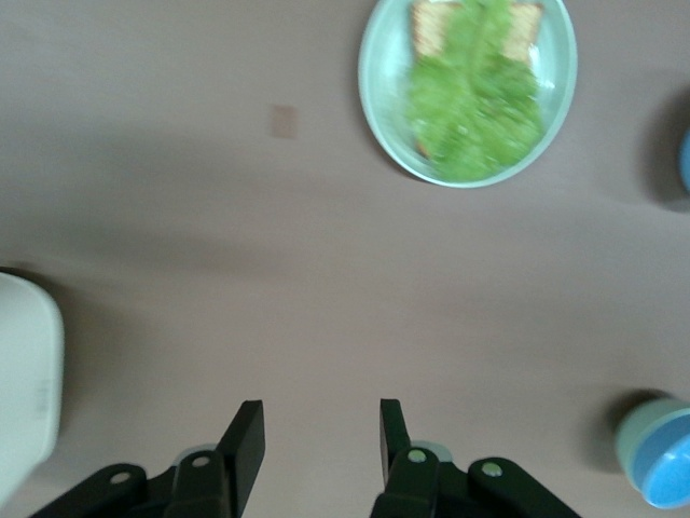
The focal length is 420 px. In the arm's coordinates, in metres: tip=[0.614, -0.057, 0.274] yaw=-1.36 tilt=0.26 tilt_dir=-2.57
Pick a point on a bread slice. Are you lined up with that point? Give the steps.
Bread slice: pixel (435, 31)
Spot straight below the gripper: (312, 235)
Offset right in the image ≈ 0.113 m
Offset up in the image ≈ 0.184 m
Image right, in the arm's axes = (cos(yaw), sin(yaw)) = (cos(-1.36), sin(-1.36)) = (0.209, -0.978)
Image up, in the arm's axes = (-sin(yaw), cos(yaw)) = (0.978, 0.209)
Move = offset right · image right + offset up · image up = 0.113 · (0.209, -0.978) + 0.184 · (0.978, 0.209) = (0.204, -0.072) m
Goal = tip + move = (0.614, -0.057) + (0.204, -0.072) = (0.818, -0.129) m
Distance to move = √(0.204² + (-0.072)²) = 0.216 m
Lined up (within 0.02 m)? 0.216 ≥ 0.02, so no
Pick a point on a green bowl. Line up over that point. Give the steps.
Green bowl: pixel (386, 56)
Spot straight below the gripper: (312, 235)
Offset right in the image ≈ 0.073 m
Offset up in the image ≈ 0.166 m
Image right, in the arm's axes = (cos(yaw), sin(yaw)) = (cos(-1.36), sin(-1.36)) = (0.209, -0.978)
Image up, in the arm's axes = (-sin(yaw), cos(yaw)) = (0.978, 0.209)
Move = offset right · image right + offset up · image up = 0.073 · (0.209, -0.978) + 0.166 · (0.978, 0.209) = (0.178, -0.037) m
Goal = tip + move = (0.614, -0.057) + (0.178, -0.037) = (0.792, -0.094) m
Distance to move = √(0.178² + (-0.037)²) = 0.182 m
Lined up before moving (within 0.02 m)? 0.182 ≥ 0.02, so no
